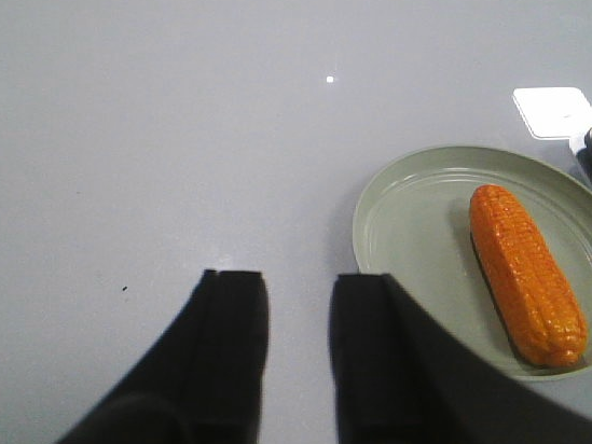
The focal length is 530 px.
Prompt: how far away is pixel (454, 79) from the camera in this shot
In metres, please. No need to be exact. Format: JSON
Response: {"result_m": 0.54}

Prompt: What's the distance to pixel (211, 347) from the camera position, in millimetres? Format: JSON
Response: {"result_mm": 86}

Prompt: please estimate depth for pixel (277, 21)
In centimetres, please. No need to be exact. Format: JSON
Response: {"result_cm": 61}

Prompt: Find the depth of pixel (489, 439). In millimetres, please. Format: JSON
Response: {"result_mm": 63}

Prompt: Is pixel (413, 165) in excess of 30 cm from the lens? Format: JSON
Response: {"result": true}

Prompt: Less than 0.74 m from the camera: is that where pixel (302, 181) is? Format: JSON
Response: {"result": true}

